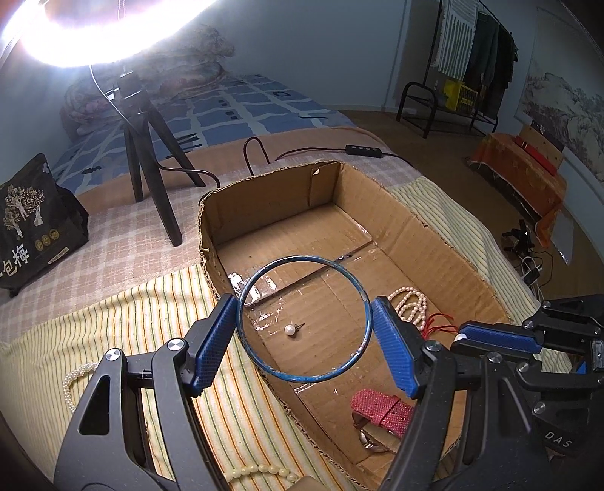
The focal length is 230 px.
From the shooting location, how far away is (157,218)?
0.262 m

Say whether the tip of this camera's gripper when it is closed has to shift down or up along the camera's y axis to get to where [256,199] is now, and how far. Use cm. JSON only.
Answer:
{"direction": "up", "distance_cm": 7.4}

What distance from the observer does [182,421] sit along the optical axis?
0.129 ft

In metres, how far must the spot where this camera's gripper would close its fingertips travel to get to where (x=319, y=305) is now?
0.072

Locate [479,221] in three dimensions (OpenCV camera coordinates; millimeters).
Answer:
(277, -26, 288)

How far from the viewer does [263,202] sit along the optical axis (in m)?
0.233

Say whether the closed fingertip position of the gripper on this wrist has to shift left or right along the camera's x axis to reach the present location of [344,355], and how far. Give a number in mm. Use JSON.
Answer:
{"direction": "right", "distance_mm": 34}

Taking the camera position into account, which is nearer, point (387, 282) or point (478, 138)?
point (387, 282)

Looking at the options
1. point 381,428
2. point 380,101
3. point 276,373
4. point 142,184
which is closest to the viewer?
point 276,373

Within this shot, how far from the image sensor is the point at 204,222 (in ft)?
0.609

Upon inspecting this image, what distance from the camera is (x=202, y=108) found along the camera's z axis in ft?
2.044

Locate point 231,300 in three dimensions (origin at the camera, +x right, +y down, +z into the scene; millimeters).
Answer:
(-34, 30, 107)

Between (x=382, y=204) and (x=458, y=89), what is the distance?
198.9 centimetres

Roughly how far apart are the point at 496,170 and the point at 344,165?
4.872 feet

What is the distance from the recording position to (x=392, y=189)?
1.066 feet

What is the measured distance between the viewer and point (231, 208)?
21.4 centimetres

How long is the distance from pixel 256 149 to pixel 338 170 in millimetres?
195

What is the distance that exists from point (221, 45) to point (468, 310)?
103.3cm

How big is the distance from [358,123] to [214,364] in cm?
168.0

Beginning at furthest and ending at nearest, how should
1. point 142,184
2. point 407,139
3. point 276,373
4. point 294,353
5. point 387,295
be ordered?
1. point 407,139
2. point 142,184
3. point 387,295
4. point 294,353
5. point 276,373

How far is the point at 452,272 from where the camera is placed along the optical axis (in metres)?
0.176

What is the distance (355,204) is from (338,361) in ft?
0.549

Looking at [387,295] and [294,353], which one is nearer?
[294,353]

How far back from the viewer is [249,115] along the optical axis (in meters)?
0.566

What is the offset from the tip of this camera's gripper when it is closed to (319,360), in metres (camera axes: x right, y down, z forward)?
(0.013, 0.060, 0.034)

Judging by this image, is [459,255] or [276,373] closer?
[276,373]

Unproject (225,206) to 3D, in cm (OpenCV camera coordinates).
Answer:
(-7.2, -3.0, 21.0)
